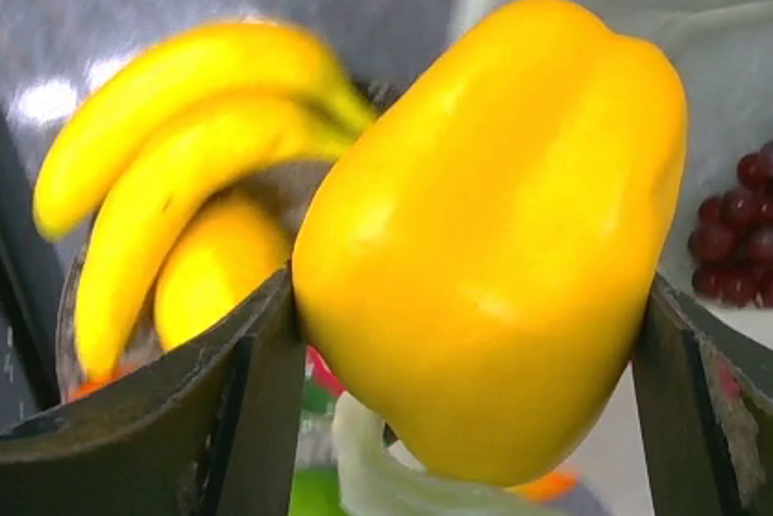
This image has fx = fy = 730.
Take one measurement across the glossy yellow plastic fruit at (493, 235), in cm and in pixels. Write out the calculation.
Real size: about 8.8 cm
Edges: (394, 428), (602, 23)
Size in pixels = sqrt((602 - 394)^2 + (428 - 23)^2) = 455 px
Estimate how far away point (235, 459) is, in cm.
9.5
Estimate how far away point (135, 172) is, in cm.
30.9
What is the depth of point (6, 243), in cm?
38.6
